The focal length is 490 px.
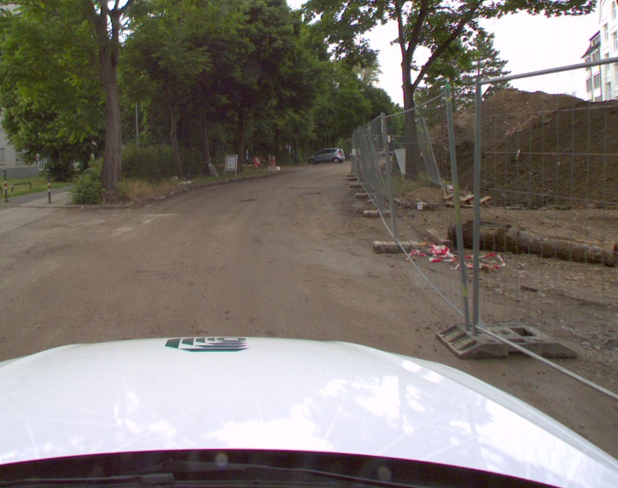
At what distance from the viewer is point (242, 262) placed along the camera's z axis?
683 cm

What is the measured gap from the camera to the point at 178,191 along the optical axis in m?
17.6

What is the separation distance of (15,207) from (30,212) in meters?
1.54

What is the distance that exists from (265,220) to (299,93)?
18.3 metres

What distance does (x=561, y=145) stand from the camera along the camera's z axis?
1459 centimetres

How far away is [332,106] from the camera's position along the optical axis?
2415 inches

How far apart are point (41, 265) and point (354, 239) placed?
4.89 meters

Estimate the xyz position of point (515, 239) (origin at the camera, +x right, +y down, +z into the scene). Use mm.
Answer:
(2635, -130, 7471)

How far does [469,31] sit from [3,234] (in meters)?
15.1

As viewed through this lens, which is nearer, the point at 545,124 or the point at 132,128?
the point at 545,124

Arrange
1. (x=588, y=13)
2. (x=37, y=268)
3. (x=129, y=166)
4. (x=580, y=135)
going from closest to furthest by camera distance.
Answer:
(x=37, y=268)
(x=588, y=13)
(x=580, y=135)
(x=129, y=166)

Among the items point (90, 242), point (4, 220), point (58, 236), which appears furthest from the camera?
point (4, 220)

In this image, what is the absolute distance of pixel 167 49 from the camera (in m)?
12.5

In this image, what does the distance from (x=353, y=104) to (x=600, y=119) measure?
4996 centimetres

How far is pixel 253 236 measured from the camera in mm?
8954

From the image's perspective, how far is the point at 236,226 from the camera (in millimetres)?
9983

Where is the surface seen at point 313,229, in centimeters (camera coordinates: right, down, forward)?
(-1, -29, 967)

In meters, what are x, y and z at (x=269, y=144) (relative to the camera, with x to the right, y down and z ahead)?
(-3.80, -8.81, 44.05)

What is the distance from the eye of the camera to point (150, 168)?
59.3 feet

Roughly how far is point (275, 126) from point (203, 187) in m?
26.6

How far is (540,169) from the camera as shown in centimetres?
1417

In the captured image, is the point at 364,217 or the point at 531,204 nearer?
the point at 364,217

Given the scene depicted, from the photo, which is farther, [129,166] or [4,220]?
[129,166]
